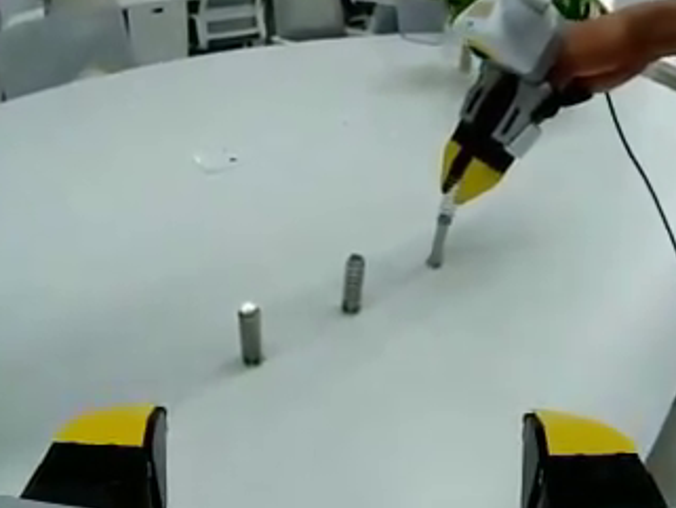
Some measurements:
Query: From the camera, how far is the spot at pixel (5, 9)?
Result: ~361.9 centimeters
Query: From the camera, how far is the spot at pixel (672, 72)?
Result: ~241.0 centimeters
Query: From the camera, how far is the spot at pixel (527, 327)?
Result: ~37.5 centimeters
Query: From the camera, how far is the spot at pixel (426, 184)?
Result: ~56.7 centimeters
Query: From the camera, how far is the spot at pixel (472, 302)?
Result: ~39.9 centimeters
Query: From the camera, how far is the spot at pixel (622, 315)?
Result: ~38.6 centimeters
